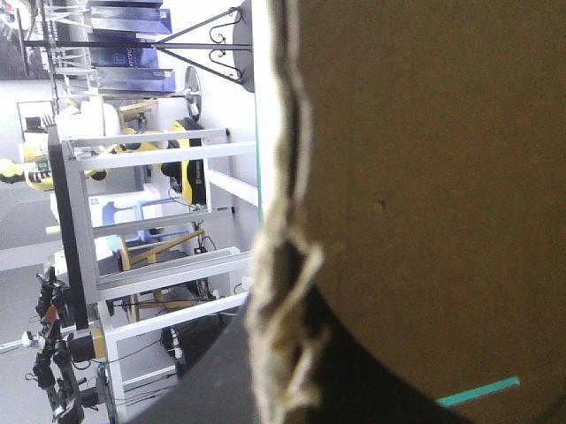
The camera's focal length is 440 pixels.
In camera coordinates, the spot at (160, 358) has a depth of 91 in.
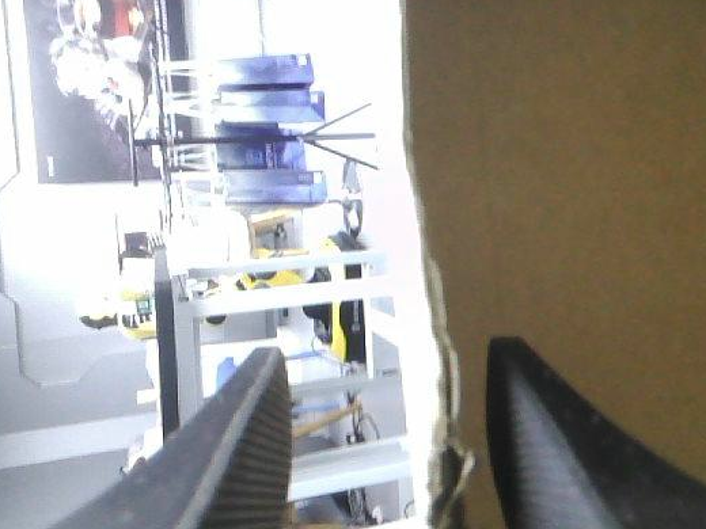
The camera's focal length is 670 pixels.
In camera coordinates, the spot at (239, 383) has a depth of 4 in.
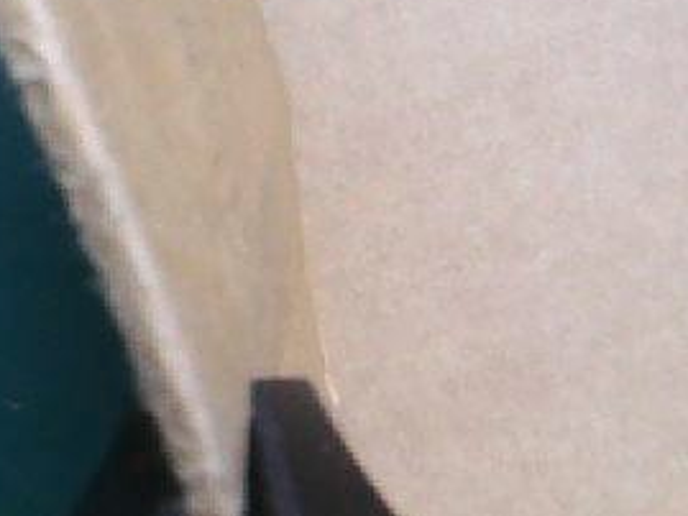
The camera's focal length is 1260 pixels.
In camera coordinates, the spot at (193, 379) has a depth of 4 in.
